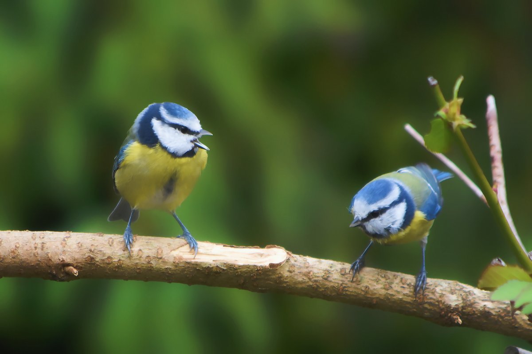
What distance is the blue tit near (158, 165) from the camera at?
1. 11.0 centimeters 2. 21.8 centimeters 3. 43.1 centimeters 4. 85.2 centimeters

3.

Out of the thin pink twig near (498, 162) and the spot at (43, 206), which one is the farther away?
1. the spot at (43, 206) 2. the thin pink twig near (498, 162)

1.

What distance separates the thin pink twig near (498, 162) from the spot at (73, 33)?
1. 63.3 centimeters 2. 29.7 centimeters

2.

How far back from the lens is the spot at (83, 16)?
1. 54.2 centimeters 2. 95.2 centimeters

1.

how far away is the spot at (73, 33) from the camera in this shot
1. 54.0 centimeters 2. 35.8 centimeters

1.

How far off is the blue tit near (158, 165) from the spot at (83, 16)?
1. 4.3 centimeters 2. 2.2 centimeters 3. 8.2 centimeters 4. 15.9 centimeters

4.

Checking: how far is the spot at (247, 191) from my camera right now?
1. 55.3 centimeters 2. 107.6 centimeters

1.

